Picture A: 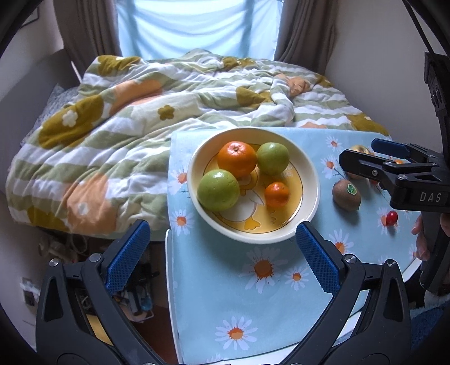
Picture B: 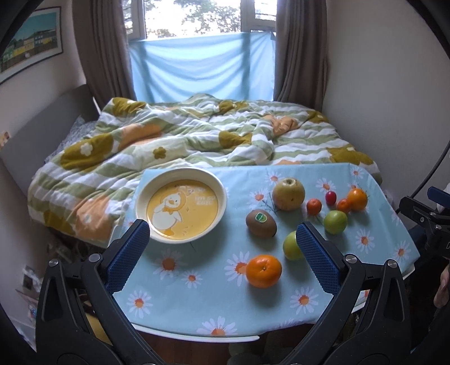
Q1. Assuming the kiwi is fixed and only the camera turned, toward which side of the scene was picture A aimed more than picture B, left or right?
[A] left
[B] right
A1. A

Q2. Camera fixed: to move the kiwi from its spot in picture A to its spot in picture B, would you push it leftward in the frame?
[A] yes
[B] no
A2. A

